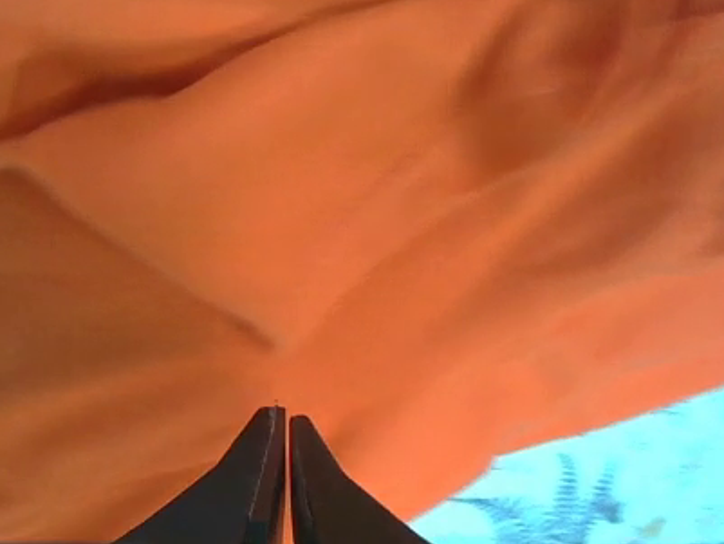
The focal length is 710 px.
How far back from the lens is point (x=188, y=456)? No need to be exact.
158 millimeters
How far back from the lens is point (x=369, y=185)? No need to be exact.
151 millimeters
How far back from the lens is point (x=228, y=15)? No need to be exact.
126 millimeters
